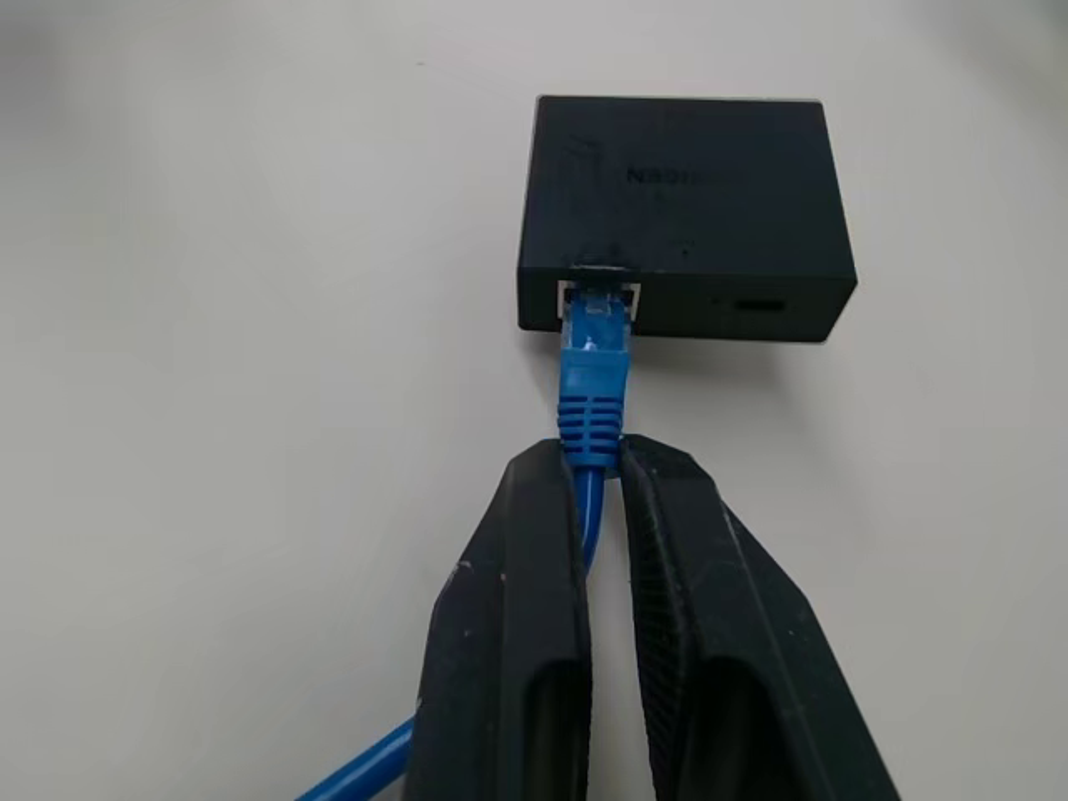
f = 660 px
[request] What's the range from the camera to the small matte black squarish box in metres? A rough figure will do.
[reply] 0.10 metres
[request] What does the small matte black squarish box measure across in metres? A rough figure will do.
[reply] 0.05 metres
